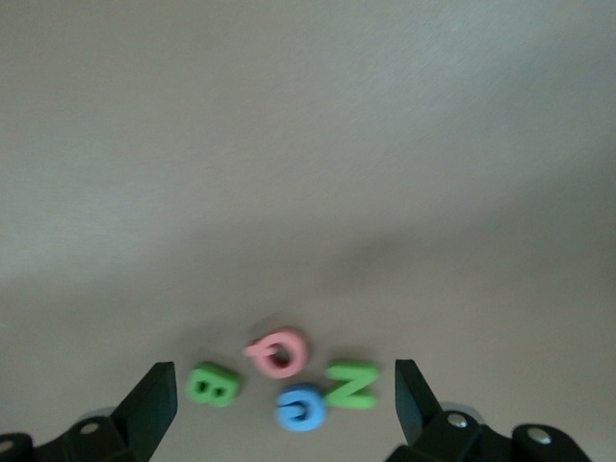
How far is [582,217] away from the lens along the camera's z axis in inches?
8.84

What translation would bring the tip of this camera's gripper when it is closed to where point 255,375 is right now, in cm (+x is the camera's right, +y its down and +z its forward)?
(-2.7, 3.9, 9.3)

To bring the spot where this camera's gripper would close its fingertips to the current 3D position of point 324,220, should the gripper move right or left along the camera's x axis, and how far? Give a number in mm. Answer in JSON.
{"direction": "right", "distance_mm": 20}

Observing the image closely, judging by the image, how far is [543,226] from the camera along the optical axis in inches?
8.93

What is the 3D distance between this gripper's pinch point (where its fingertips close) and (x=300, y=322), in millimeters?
83

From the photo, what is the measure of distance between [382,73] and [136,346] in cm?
24.1

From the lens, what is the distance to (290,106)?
222 millimetres

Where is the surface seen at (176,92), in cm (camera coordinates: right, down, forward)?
(-8.1, -8.5, 22.4)

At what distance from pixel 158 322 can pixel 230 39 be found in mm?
187

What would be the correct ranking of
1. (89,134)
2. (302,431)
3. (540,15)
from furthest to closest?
(302,431), (89,134), (540,15)

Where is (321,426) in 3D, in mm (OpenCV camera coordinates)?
(8, 137, 261)

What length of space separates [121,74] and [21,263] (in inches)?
5.71

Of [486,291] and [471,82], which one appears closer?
[471,82]

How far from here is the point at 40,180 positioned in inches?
9.42

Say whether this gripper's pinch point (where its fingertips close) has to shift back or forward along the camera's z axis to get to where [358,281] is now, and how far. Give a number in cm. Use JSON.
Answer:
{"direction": "forward", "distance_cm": 7.6}

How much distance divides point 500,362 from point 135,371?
25.0 cm

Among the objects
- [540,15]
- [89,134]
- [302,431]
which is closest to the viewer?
[540,15]

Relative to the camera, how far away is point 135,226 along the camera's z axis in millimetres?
241

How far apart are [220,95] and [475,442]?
8.29 inches

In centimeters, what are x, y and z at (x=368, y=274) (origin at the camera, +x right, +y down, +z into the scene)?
(3.7, 2.7, 23.8)

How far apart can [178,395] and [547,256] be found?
26.3 cm

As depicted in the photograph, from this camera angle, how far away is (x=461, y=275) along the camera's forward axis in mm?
235

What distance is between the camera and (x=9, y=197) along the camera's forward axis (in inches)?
9.56

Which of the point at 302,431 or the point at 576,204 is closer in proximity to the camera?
the point at 576,204

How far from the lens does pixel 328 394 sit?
0.249 meters

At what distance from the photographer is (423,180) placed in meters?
0.226
